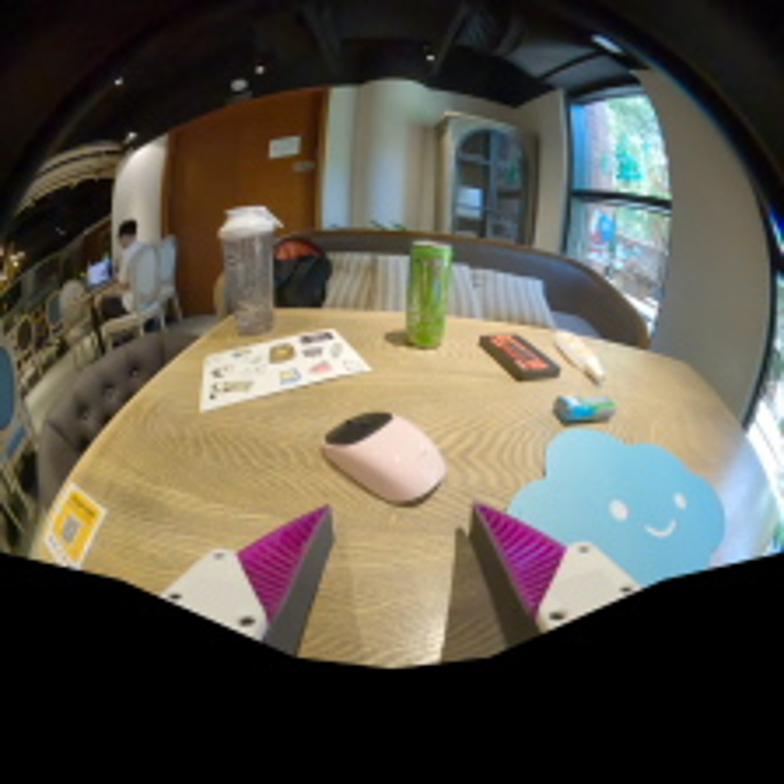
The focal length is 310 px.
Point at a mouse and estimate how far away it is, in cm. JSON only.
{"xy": [386, 456], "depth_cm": 22.0}
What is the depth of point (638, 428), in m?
0.293
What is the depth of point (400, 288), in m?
1.137
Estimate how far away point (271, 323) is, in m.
0.489
